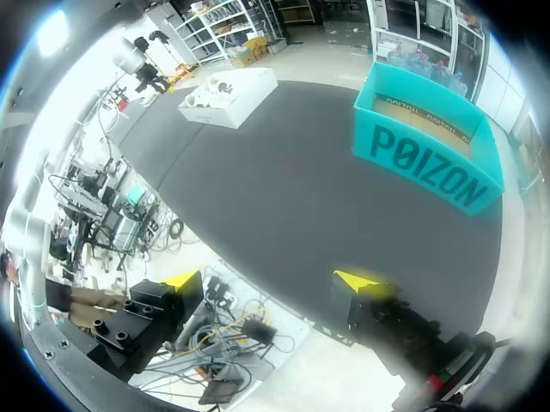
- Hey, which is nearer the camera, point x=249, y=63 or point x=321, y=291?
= point x=321, y=291
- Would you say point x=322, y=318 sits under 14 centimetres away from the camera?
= No
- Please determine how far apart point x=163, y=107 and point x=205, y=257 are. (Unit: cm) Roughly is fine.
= 123
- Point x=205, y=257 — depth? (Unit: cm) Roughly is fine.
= 133
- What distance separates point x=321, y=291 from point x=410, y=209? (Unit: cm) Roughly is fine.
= 28
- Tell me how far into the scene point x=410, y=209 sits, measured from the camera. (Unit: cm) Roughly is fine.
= 33
